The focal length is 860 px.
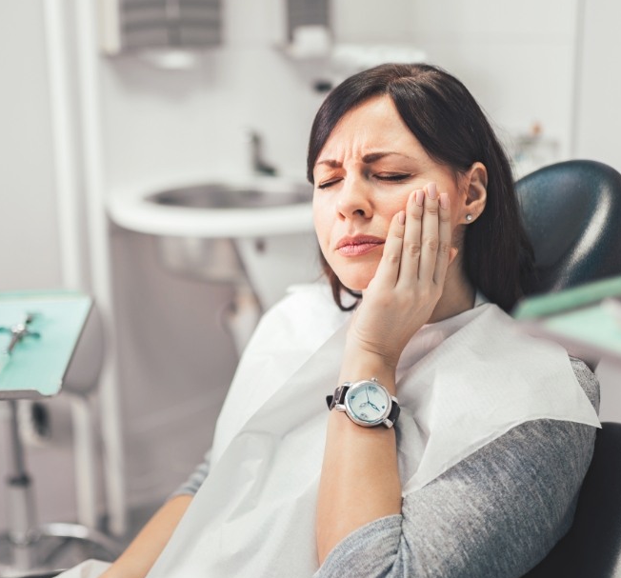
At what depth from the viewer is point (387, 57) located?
2.36 meters

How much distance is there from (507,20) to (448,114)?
4.69ft

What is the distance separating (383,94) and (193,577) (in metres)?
0.69

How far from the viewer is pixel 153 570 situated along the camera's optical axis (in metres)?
1.15

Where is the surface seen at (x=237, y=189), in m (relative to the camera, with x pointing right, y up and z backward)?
(-0.21, 0.29, -2.46)

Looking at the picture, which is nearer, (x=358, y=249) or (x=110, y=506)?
(x=358, y=249)

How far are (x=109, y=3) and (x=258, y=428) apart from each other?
4.65ft

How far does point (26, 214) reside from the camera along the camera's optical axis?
2280 mm

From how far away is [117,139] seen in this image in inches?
92.6

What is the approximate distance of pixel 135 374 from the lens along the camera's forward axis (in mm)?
2603

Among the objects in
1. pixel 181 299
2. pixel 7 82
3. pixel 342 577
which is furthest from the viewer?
pixel 181 299

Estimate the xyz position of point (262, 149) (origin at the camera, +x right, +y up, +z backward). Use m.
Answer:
(-0.15, 0.43, -2.60)

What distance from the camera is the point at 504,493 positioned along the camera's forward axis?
0.95m

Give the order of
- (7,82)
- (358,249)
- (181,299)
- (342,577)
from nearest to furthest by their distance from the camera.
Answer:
(342,577)
(358,249)
(7,82)
(181,299)

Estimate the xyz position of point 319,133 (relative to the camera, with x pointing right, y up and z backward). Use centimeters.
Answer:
(1, 22, -123)

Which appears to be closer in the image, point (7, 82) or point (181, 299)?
point (7, 82)

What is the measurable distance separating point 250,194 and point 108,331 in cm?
55

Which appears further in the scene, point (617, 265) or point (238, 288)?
point (238, 288)

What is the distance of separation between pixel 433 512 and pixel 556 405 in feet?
0.64

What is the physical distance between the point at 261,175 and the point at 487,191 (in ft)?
4.48

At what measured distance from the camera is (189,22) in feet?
7.51

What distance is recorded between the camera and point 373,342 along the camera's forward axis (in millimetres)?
1096

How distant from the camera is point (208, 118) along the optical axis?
8.29 ft
